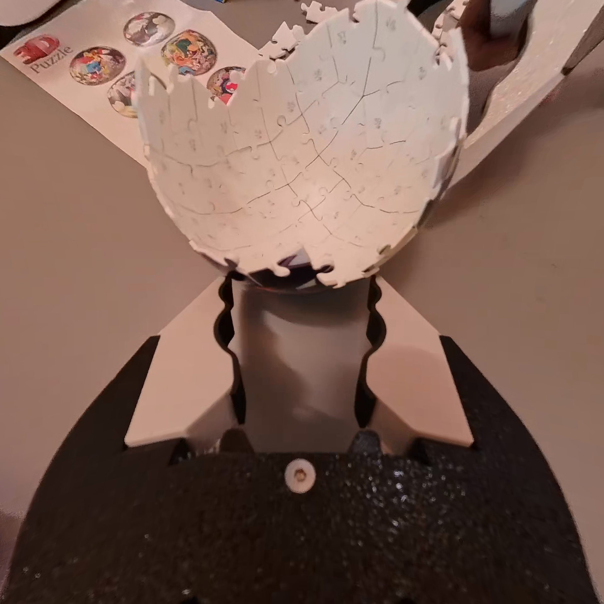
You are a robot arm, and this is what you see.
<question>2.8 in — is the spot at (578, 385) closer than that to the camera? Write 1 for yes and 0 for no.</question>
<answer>0</answer>
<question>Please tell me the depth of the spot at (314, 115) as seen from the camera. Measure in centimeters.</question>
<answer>14.5 cm</answer>
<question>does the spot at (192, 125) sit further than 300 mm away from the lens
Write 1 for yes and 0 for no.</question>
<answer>0</answer>
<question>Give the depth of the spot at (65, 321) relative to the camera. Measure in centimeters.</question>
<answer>16.2 cm</answer>
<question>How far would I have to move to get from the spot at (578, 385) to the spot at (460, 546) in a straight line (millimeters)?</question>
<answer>197 mm</answer>
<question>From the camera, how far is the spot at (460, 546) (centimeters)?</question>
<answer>4.1 cm</answer>
